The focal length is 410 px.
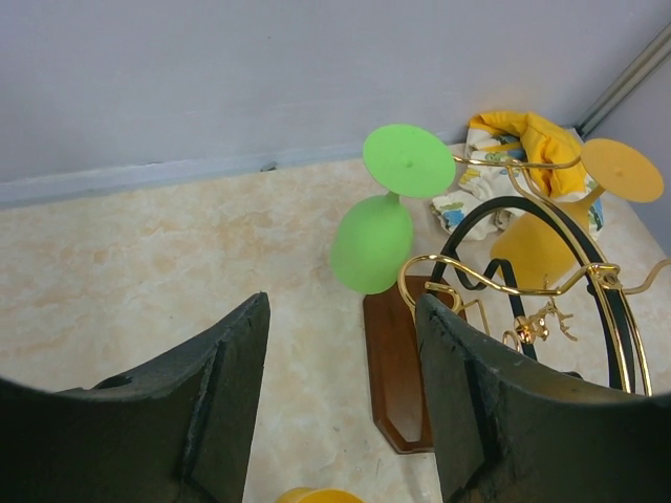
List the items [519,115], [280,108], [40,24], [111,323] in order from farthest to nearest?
[519,115] → [280,108] → [111,323] → [40,24]

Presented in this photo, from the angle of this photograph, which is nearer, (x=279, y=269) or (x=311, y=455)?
(x=311, y=455)

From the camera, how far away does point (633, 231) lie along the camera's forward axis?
27.32 inches

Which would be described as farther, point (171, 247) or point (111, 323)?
point (171, 247)

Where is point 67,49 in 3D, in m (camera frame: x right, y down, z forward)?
(-0.267, -0.198, 0.396)

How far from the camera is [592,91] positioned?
0.751 m

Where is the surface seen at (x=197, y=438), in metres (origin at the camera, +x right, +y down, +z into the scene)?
(-0.028, 0.036, 0.078)

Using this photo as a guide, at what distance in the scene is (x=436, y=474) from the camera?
17.81 inches

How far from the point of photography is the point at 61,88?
0.428m

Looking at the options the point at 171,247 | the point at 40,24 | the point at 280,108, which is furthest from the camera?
the point at 280,108

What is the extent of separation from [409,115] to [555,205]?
1.272 ft

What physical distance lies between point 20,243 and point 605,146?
63.7 centimetres

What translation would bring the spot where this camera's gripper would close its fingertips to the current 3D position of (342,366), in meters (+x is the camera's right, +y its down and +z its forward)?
(0.001, 0.117, 0.340)

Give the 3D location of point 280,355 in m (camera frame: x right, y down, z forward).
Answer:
(-0.071, 0.121, 0.480)

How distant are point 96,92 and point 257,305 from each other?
1.442ft

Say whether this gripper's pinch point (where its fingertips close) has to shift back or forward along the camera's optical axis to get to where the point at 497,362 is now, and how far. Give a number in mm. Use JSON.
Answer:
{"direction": "back", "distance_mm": 64}

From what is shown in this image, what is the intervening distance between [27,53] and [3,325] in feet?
0.919

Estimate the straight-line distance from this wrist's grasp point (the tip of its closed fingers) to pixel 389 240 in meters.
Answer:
0.234

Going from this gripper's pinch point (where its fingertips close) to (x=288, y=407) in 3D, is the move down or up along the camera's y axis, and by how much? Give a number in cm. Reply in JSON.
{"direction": "down", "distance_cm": 15.4}

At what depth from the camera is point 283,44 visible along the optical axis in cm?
46.9

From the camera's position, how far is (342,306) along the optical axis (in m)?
0.524

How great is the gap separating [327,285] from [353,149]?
0.801ft

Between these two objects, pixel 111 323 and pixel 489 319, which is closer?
pixel 111 323

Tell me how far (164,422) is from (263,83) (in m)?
0.508

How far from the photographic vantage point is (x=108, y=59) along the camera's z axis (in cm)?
41.7

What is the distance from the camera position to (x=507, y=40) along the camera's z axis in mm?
573

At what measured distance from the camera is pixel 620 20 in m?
0.611
